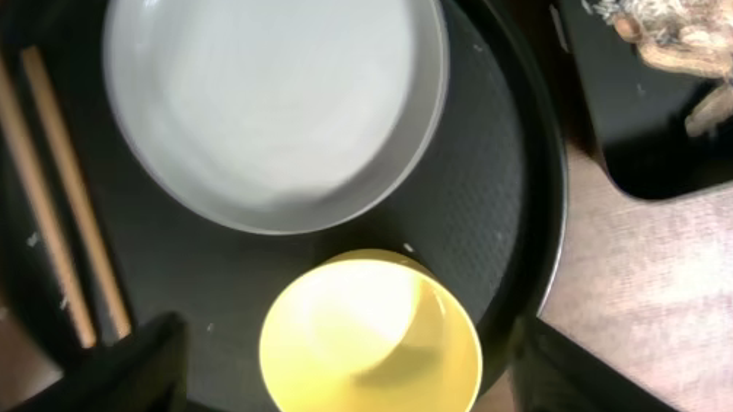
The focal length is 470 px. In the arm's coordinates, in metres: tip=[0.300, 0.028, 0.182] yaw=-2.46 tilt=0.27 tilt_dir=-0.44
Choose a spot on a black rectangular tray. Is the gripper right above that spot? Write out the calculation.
Black rectangular tray: at (665, 165)
Spot straight below the gripper: (384, 170)
Error right in the picture: about 0.152 m
Error up in the picture: about 0.006 m
Picture right, in the arm's axes = (cos(yaw), sin(yaw)) = (cos(-2.46), sin(-2.46)) = (-0.777, -0.630)
Picture up, in the arm's axes = (-sin(yaw), cos(yaw)) = (0.630, -0.777)
Move = error right * picture right + error up * picture up = 0.152 * (-0.777, -0.630) + 0.006 * (0.630, -0.777) = (-0.114, -0.100) m
Target = tip + move = (0.300, 0.028) + (-0.114, -0.100) = (0.186, -0.072) m
Distance to move = sqrt((-0.114)^2 + (-0.100)^2) = 0.152 m
Lined up (within 0.02 m)? 0.152 >= 0.02, so no
